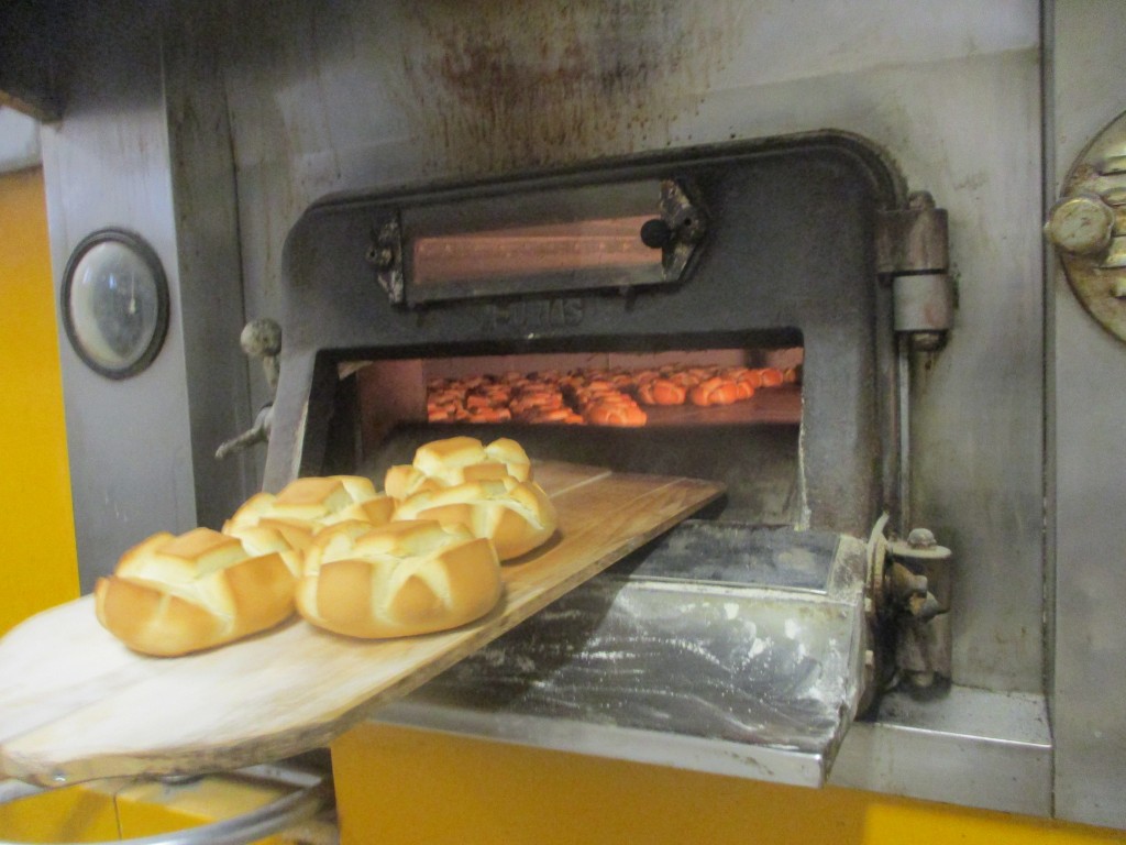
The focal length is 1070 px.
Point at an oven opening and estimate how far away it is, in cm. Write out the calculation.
Pixel: (592, 414)
Edges: (334, 401), (801, 424)
Apparent size = sqrt((801 - 334)^2 + (424 - 401)^2) = 468 px
True size: about 50.7 cm
Depth = focal length * true size / apparent size = 1070 * 50.7 / 468 = 115.9 cm
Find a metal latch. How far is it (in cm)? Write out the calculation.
Pixel: (913, 603)
Edges: (884, 517), (927, 689)
Apparent size = sqrt((927 - 884)^2 + (689 - 517)^2) = 177 px
True size: about 14.2 cm
Depth = focal length * true size / apparent size = 1070 * 14.2 / 177 = 85.8 cm
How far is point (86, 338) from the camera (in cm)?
125.4
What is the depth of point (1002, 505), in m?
0.901
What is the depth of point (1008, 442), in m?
0.895
